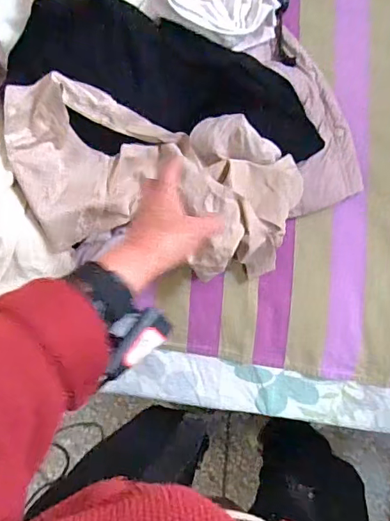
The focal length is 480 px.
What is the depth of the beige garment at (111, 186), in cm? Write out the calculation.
Opposite edges: (1, 128), (301, 196)
True span: about 37.5 cm
Span in the image = sqrt((301 - 1)^2 + (196 - 128)^2) = 308 px
Distance = focal length * true span / span in the image = 480 * 37.5 / 308 = 58.4 cm
